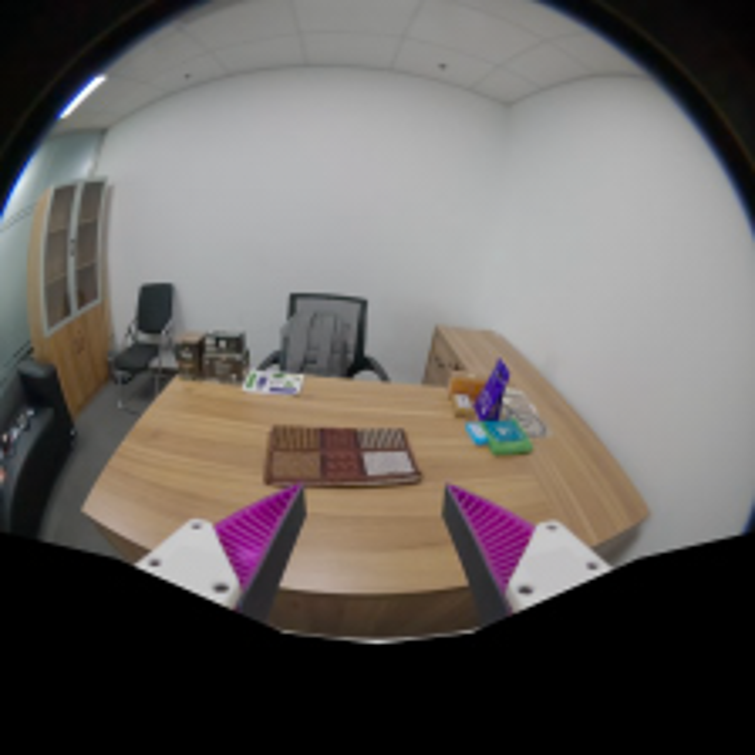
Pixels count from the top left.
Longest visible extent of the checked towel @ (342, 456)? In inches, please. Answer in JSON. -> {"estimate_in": 13.6}
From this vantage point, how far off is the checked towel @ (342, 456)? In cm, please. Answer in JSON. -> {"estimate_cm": 67.0}
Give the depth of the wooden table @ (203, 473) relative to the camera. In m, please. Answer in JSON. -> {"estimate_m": 0.552}
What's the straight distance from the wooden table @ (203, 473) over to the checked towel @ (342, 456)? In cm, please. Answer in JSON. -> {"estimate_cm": 33.0}
